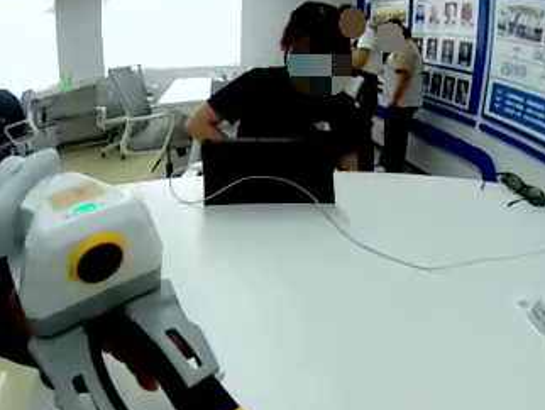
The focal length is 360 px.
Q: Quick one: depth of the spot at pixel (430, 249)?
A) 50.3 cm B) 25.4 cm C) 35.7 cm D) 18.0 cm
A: A
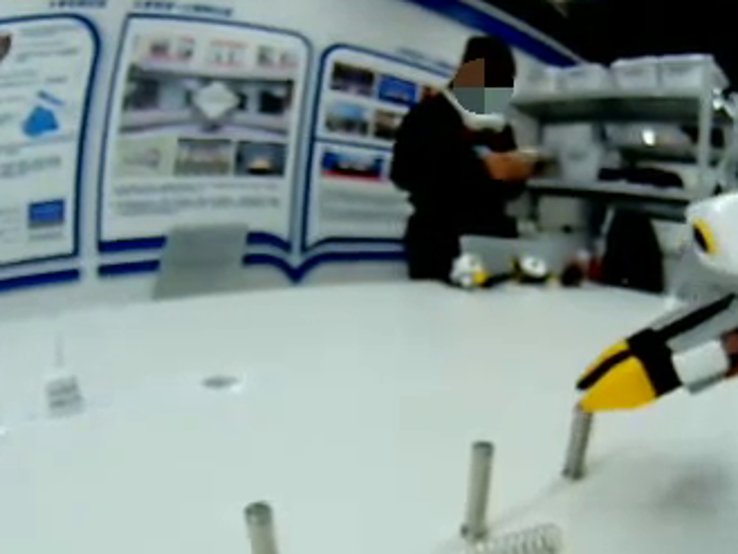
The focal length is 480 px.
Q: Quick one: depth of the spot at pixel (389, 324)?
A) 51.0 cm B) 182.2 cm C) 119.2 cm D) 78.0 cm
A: D
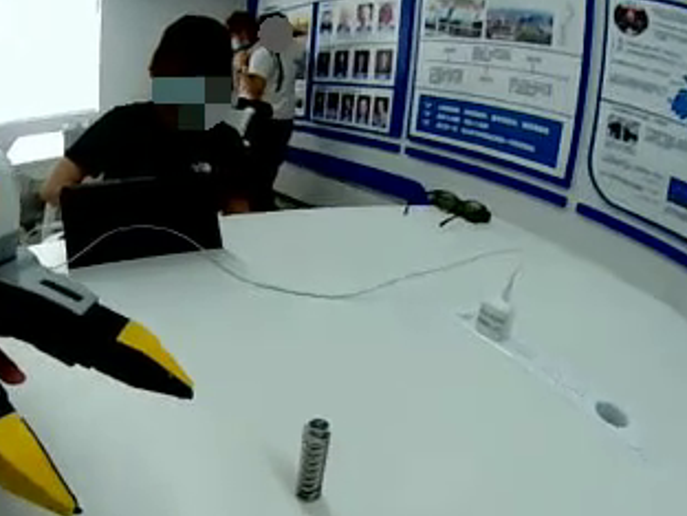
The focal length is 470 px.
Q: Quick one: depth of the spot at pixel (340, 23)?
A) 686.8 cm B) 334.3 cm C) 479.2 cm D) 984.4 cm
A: B
